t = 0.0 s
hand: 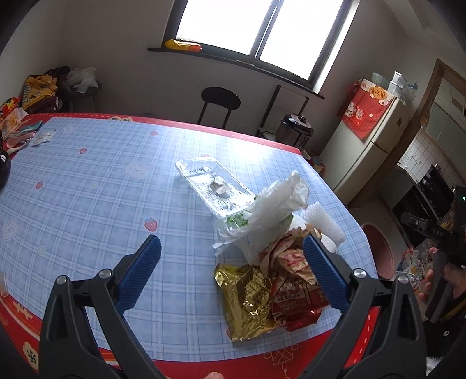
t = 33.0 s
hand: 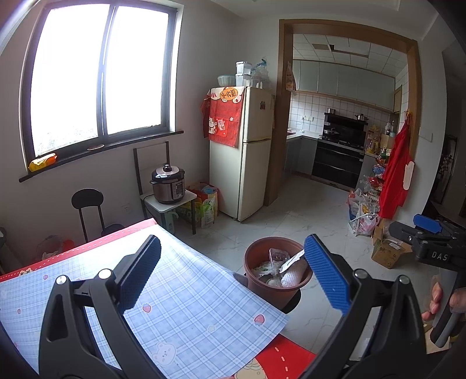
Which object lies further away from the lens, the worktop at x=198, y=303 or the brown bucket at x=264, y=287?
Farther: the brown bucket

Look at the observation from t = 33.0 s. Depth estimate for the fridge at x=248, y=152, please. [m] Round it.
Roughly 1.60 meters from the viewpoint.

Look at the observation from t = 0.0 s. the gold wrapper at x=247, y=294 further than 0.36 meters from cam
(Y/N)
N.

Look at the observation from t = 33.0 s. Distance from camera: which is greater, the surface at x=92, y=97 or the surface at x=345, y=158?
Probably the surface at x=345, y=158.

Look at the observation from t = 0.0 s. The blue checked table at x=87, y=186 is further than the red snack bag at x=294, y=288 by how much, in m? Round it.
Roughly 0.10 meters farther from the camera.

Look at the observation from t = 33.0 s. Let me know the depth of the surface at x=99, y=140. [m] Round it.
Somewhere near 1.13 meters.

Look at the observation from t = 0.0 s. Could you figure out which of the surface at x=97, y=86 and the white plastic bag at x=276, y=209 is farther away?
I'd go with the surface at x=97, y=86.

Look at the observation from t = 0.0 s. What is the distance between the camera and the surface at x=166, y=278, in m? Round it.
About 0.24 meters.

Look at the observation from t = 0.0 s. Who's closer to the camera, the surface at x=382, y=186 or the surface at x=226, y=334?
The surface at x=226, y=334.

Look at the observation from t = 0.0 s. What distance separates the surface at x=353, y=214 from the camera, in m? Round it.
The depth is 1.86 meters.

